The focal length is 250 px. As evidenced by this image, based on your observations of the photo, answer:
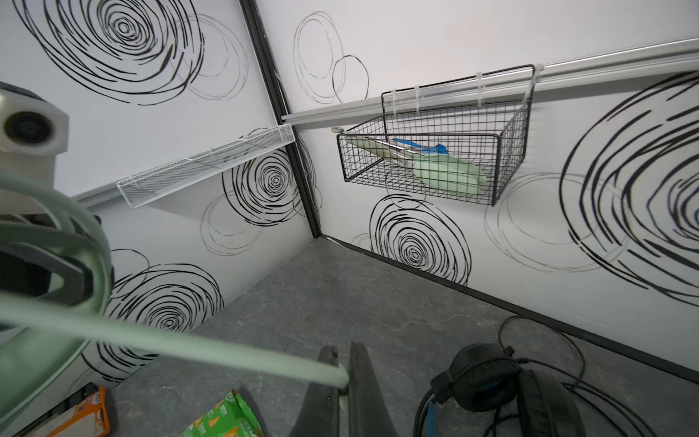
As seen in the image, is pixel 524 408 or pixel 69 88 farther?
pixel 69 88

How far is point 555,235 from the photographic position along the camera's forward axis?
0.441 m

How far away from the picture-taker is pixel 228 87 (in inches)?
27.90

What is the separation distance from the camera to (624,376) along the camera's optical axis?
377mm

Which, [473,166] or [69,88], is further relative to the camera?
[69,88]

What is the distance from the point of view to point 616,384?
0.371 metres

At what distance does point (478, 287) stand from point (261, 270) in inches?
26.74

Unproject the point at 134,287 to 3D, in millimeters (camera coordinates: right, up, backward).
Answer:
(-537, -168, -633)

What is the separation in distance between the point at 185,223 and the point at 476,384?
2.455 feet

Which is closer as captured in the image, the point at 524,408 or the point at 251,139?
the point at 524,408

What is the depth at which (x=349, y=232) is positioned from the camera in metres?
0.882

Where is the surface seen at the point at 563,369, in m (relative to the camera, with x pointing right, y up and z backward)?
(0.366, -0.234, -0.403)

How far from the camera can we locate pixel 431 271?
68.2 centimetres

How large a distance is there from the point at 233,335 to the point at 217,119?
55.9cm

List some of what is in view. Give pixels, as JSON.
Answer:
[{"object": "pale cable", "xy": [181, 339]}]

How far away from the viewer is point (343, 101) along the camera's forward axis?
0.651 meters

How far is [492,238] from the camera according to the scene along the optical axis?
1.736 feet

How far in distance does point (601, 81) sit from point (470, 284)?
1.444 feet
